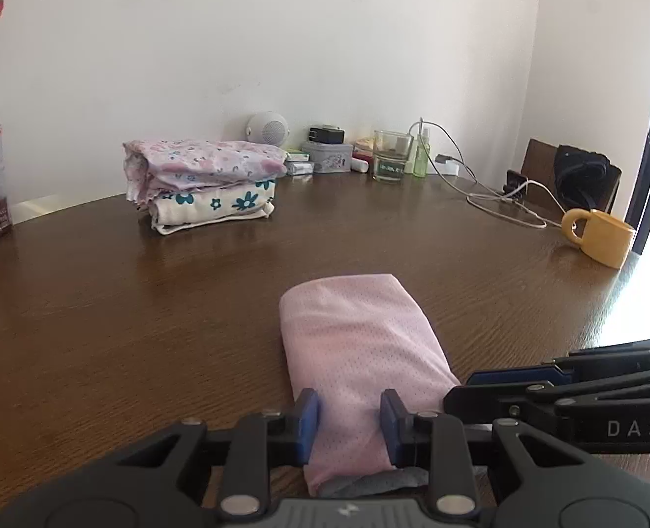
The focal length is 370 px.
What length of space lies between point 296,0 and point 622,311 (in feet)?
2.703

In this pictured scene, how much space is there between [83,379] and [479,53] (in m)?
1.402

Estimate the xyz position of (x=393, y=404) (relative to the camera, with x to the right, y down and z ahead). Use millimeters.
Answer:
(25, 51, 124)

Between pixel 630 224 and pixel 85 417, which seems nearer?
pixel 85 417

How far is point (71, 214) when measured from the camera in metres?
0.479

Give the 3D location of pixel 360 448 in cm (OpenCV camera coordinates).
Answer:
(1.4, 7.5, 13.5)

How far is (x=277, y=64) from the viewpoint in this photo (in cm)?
69.4

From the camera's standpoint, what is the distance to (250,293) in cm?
31.0

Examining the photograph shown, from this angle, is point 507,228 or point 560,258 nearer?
point 560,258

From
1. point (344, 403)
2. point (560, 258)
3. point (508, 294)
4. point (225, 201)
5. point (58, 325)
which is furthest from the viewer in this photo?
point (560, 258)

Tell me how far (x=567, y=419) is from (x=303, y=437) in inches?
3.78

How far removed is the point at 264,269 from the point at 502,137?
4.685ft

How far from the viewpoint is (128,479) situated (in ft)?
0.196

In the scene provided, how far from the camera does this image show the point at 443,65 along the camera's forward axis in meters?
0.993

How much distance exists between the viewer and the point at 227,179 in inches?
17.10

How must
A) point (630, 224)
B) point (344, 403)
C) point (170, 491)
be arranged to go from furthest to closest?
point (630, 224) > point (344, 403) > point (170, 491)

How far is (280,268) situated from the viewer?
357 mm

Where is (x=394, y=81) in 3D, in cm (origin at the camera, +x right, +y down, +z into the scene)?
(18.1, -50.8, 90.6)

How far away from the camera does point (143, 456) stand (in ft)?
0.239

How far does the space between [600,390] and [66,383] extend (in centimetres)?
29.5

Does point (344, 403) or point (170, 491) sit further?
point (344, 403)

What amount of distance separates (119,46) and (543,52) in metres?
1.633

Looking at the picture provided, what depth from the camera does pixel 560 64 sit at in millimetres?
1203
